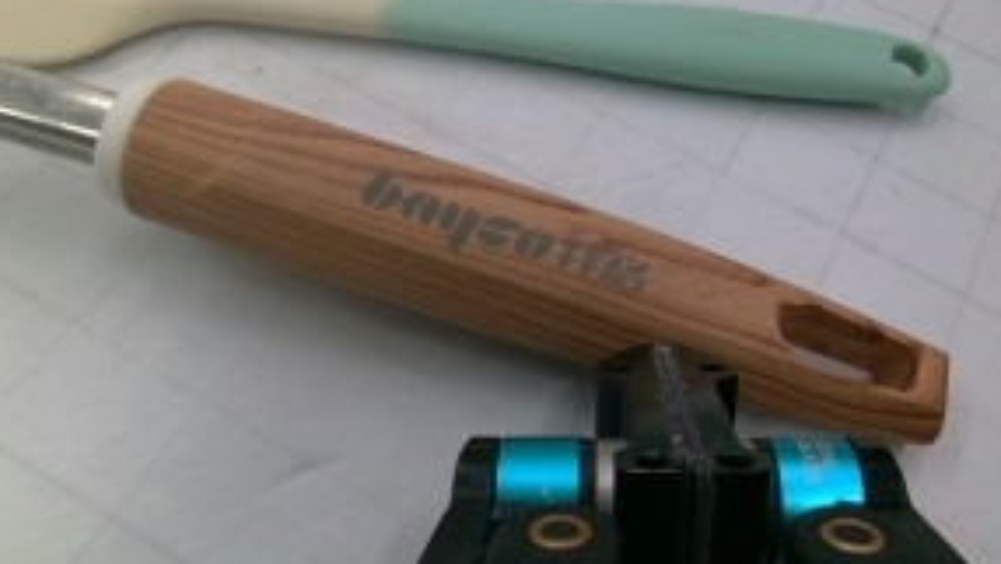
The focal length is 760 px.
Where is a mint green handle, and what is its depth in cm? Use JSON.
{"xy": [715, 50], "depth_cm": 13.7}
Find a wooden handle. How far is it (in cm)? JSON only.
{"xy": [390, 222], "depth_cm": 10.2}
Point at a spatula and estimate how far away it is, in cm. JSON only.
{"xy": [15, 8], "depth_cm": 12.9}
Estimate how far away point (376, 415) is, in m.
0.11
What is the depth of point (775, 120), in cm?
14.1
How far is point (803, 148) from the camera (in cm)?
14.0
